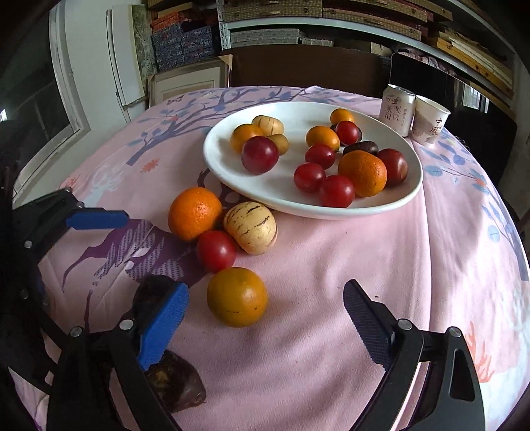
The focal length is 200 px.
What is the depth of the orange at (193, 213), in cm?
15.3
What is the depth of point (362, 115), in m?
0.264
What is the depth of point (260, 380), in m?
0.099
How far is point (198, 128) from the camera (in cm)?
31.5
